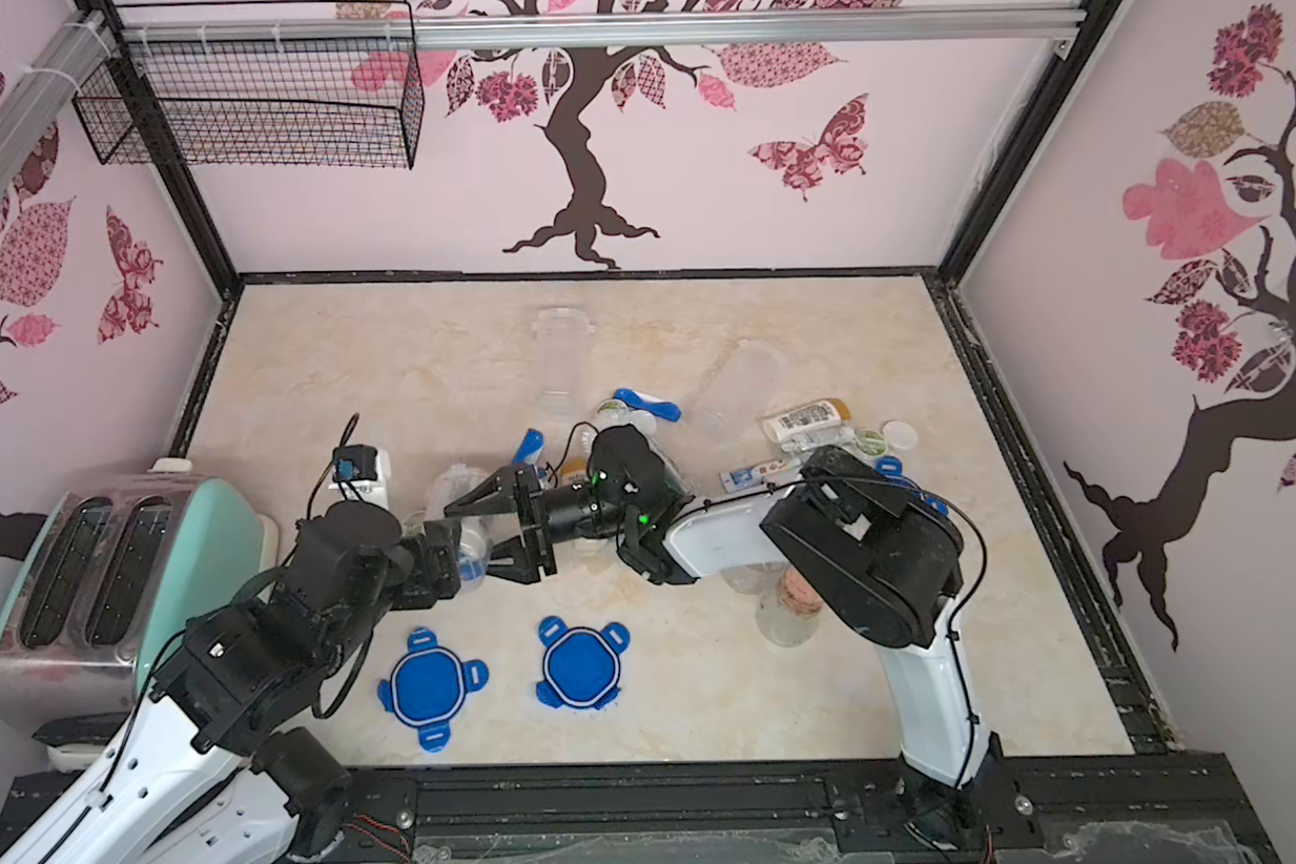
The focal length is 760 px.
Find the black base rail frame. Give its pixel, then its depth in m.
(1003, 844), 0.740 m
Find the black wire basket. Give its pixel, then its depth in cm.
(335, 101), 81.8 cm
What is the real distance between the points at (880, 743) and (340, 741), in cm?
57.0
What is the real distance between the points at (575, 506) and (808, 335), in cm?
55.8
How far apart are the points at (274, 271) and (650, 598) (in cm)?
82.3
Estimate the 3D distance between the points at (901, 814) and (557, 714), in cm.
35.0
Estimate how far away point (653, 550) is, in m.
0.744
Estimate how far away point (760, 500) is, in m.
0.621
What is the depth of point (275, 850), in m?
0.626
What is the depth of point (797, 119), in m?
1.074
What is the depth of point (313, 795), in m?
0.643
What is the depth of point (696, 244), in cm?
125.8
